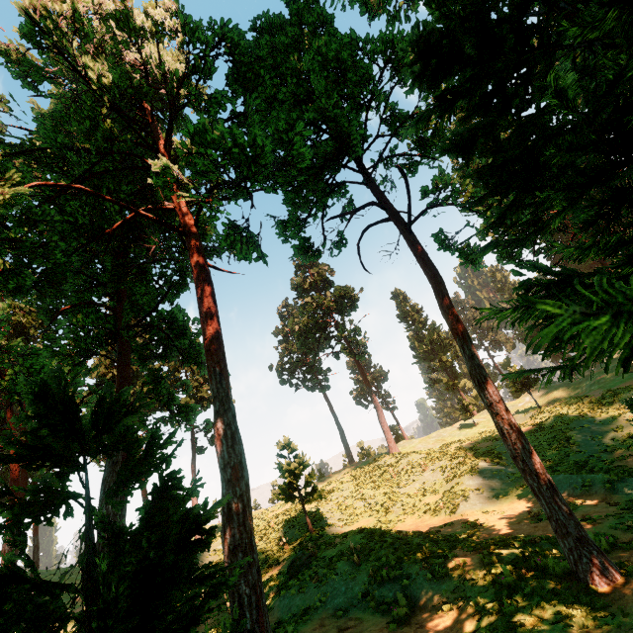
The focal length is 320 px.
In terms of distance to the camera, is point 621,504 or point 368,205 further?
point 621,504

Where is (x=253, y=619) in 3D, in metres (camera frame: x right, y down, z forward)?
(-1.32, 6.35, 6.63)

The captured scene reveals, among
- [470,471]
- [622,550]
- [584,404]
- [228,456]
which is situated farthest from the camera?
[584,404]

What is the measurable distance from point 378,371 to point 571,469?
39600 millimetres

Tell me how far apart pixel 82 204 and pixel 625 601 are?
19285 mm

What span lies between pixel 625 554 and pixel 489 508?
872 centimetres

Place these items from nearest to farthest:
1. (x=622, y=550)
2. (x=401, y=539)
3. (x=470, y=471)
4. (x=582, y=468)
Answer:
(x=622, y=550) → (x=401, y=539) → (x=582, y=468) → (x=470, y=471)

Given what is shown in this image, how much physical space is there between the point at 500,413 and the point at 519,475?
13.4m

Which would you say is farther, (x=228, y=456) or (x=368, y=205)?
(x=368, y=205)

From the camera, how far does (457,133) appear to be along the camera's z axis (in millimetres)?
4594

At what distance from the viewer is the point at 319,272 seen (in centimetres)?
4431

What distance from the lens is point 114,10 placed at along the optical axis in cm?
1027

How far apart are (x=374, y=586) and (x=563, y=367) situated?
11103mm

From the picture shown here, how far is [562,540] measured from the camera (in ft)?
25.0

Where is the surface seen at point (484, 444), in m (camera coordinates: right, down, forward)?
(13.90, 10.62, 26.25)

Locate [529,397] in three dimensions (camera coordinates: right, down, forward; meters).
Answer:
(29.08, 11.00, 43.19)

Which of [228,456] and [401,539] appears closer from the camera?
[228,456]

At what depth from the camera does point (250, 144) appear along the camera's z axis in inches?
335

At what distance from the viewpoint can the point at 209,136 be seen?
7344 mm

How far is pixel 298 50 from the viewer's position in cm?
1298

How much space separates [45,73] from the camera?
10.3m

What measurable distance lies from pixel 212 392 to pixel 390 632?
8.44 meters

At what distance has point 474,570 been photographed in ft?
31.2
